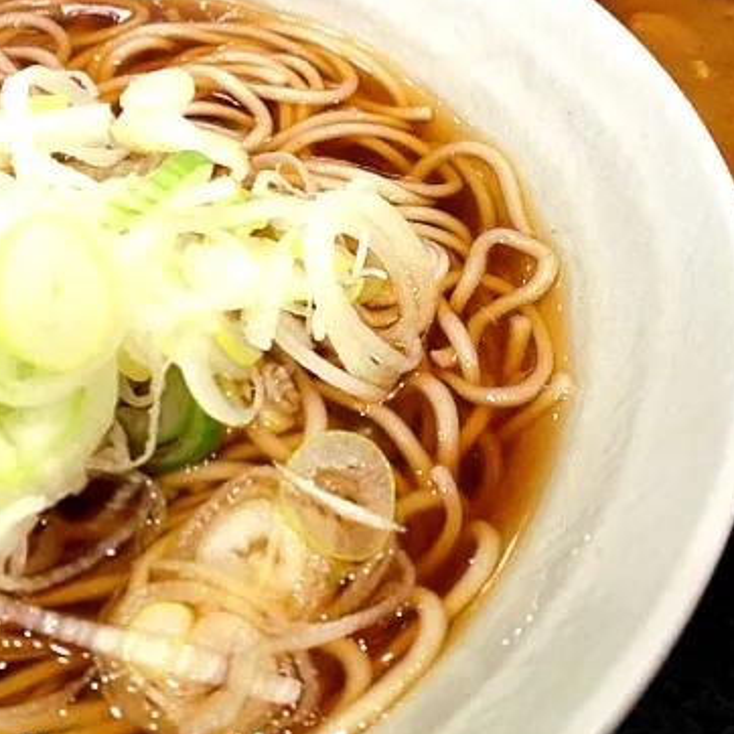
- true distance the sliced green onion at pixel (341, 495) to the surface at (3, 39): 0.14 m.
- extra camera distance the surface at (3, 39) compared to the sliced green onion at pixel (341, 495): 0.08 m.
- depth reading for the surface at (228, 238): 0.30 m.
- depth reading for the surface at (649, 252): 0.31 m.
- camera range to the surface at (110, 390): 0.28 m.
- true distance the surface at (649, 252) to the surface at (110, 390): 0.09 m.
